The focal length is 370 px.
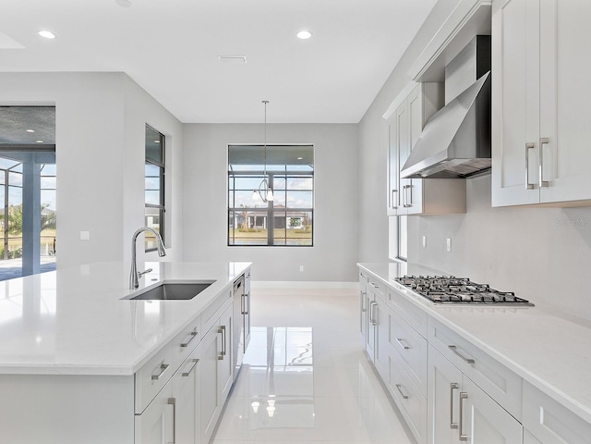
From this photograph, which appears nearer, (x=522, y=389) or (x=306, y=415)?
(x=522, y=389)

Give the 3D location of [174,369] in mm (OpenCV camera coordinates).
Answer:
(-468, 572, 1452)

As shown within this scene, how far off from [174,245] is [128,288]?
4.66 m

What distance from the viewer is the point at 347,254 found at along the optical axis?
23.4 feet

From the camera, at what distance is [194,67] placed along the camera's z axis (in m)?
4.47

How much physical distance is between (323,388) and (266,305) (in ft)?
9.49

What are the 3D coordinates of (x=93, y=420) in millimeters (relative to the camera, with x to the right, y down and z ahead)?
(-607, 596, 1124)

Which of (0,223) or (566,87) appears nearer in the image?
(566,87)

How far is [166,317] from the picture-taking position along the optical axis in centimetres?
156

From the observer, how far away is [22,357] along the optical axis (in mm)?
1118

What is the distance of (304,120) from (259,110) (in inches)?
38.9

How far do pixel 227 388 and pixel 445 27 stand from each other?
262 cm

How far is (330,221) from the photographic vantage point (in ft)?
23.3

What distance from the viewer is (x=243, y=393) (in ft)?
9.33

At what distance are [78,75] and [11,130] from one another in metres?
1.32

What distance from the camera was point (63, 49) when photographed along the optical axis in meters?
4.07

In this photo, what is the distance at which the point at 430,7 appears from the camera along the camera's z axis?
321cm

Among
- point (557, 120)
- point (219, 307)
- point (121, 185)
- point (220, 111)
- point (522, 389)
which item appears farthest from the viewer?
point (220, 111)

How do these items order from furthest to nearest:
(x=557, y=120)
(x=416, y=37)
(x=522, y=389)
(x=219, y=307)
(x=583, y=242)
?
(x=416, y=37), (x=219, y=307), (x=583, y=242), (x=557, y=120), (x=522, y=389)

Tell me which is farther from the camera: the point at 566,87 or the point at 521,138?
the point at 521,138

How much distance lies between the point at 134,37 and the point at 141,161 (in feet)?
6.12

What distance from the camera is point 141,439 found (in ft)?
3.73

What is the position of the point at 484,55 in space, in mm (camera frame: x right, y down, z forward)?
(1053, -924, 2084)
